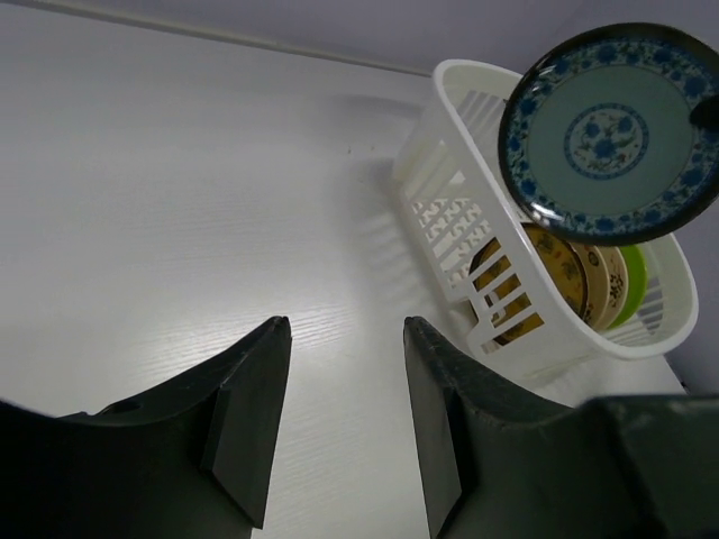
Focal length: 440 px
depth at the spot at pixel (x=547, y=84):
0.311 m
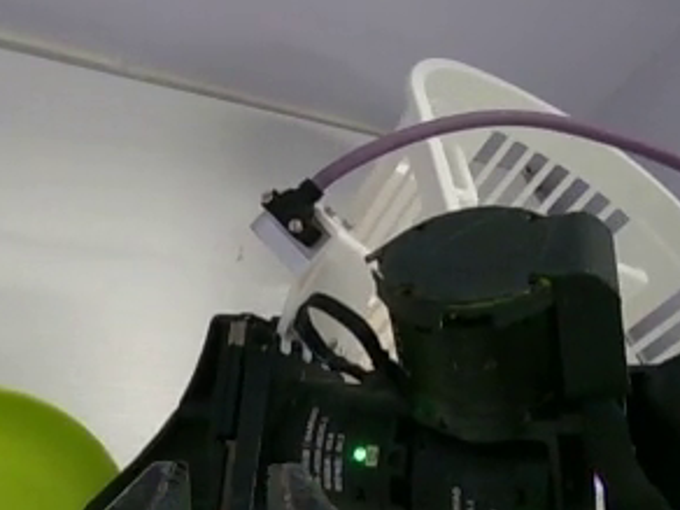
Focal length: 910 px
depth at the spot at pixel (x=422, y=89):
0.632 m
